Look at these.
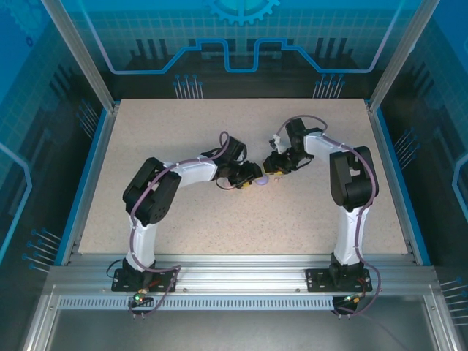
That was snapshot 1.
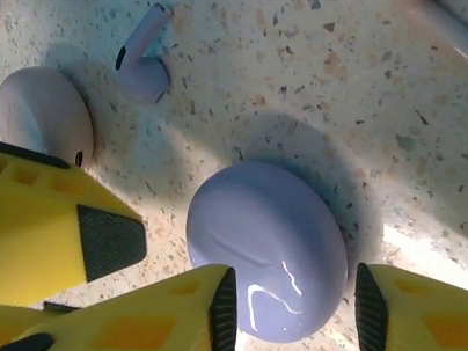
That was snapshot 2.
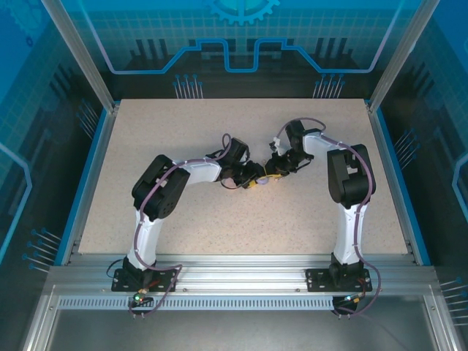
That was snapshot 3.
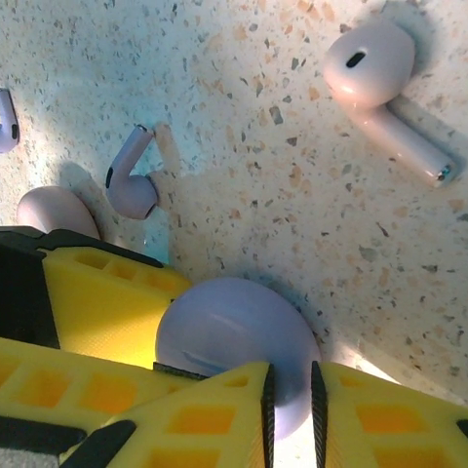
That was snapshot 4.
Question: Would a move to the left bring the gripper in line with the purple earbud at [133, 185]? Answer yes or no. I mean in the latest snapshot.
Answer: Yes

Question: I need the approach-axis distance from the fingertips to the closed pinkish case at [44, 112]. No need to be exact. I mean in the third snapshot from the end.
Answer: Approximately 0.08m

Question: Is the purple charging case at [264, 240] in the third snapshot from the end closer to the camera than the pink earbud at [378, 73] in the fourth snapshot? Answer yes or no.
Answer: No

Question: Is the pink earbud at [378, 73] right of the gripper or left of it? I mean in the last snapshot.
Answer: Right

